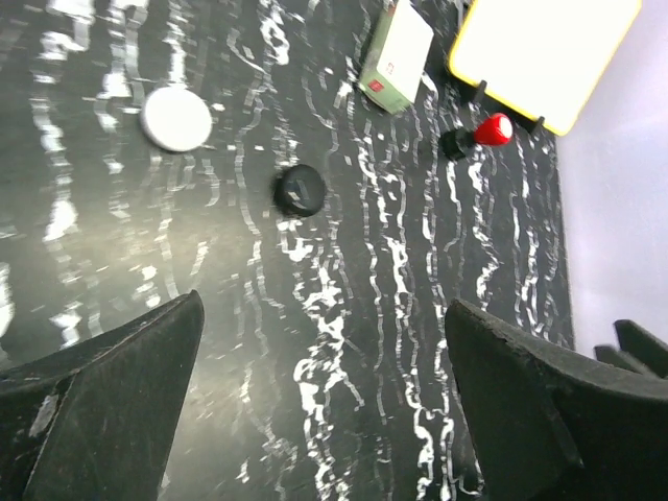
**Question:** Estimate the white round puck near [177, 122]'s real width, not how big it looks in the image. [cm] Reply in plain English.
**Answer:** About 5.3 centimetres.

